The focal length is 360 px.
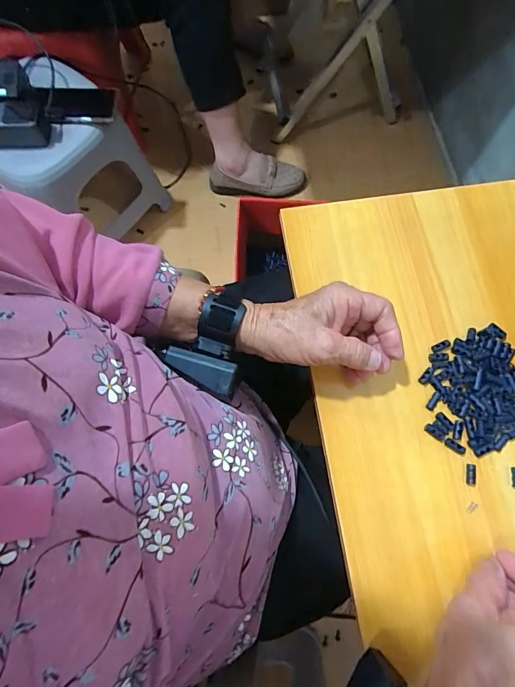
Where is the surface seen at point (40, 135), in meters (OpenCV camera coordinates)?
(-0.409, -0.392, 0.686)

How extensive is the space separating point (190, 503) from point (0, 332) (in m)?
0.16

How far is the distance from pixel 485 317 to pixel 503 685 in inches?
11.76

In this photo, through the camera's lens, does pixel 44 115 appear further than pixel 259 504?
Yes

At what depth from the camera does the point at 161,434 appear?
264 millimetres

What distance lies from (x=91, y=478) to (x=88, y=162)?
0.72 metres

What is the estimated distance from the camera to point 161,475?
250 mm

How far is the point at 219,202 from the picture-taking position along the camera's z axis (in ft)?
3.27

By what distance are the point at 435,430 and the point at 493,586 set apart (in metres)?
0.13

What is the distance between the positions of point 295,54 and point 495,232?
1.15m

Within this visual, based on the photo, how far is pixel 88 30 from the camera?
72.6 centimetres

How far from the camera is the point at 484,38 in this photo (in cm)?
76.2

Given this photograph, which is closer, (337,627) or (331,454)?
(331,454)

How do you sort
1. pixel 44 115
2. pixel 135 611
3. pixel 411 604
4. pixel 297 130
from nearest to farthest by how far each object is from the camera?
pixel 135 611, pixel 411 604, pixel 44 115, pixel 297 130

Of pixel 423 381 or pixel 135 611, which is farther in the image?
pixel 423 381

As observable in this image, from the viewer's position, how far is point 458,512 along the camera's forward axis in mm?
337

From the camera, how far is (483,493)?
341mm

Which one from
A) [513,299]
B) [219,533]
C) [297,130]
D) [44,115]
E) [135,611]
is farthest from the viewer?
[297,130]

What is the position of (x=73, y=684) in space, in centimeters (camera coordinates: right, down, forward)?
(-9.4, 17.4, 18.6)

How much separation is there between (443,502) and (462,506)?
0.02m

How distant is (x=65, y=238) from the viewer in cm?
31.4

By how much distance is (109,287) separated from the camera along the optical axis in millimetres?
309

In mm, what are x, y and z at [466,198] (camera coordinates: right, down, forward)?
(237, -165, 413)
